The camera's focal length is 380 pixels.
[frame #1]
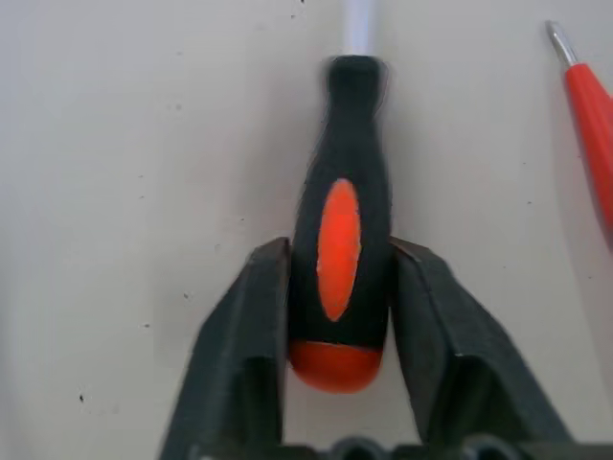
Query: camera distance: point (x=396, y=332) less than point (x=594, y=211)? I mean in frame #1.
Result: yes
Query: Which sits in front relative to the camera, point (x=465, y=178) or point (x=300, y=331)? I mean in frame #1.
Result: point (x=300, y=331)
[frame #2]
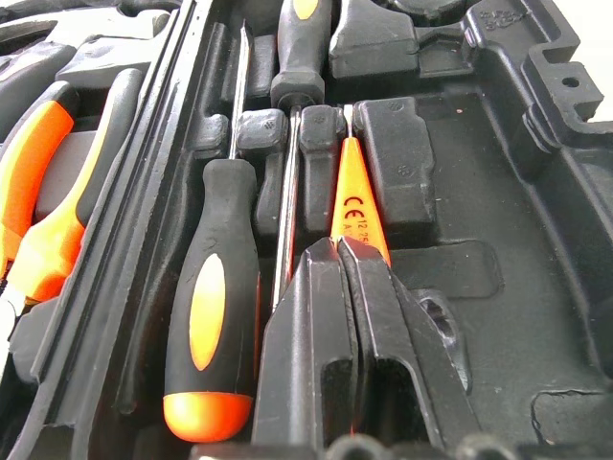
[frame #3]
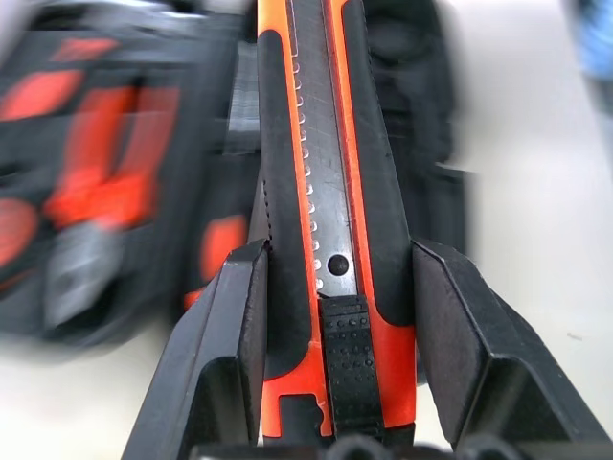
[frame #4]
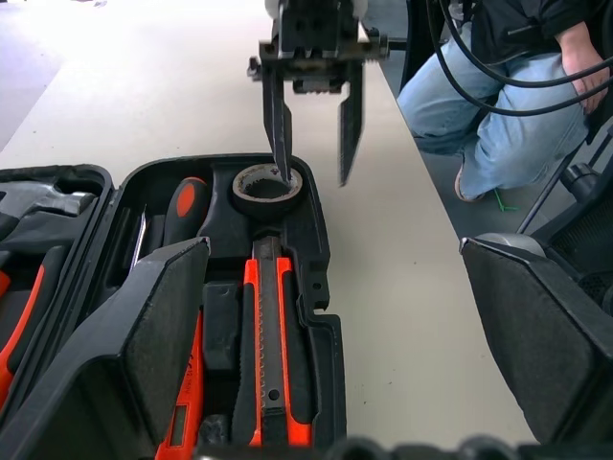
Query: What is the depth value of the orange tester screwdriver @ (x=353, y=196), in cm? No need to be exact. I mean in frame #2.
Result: 11
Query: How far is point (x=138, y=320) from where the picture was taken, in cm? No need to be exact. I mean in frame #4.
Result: 6
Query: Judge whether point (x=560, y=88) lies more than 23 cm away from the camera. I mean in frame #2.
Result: no
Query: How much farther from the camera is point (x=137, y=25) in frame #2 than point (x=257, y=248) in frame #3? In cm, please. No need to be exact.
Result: 9
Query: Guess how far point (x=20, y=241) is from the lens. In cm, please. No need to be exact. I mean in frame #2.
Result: 12
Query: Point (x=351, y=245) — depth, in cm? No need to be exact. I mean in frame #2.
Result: 12
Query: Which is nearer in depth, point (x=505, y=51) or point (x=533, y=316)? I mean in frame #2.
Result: point (x=533, y=316)
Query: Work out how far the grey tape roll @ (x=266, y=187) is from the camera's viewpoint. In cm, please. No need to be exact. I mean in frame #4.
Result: 28
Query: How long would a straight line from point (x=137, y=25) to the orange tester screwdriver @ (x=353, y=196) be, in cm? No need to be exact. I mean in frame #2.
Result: 15
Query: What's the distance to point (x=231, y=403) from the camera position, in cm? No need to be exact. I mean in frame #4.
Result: 19
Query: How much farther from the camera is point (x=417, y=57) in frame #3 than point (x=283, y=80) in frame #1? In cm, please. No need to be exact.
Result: 10
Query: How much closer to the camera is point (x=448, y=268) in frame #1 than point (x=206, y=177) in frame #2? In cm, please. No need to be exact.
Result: 4
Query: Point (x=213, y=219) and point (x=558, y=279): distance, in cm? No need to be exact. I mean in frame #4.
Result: 21
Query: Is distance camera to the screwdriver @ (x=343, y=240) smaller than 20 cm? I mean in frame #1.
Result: yes
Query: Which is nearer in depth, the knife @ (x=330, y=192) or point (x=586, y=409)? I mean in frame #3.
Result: point (x=586, y=409)
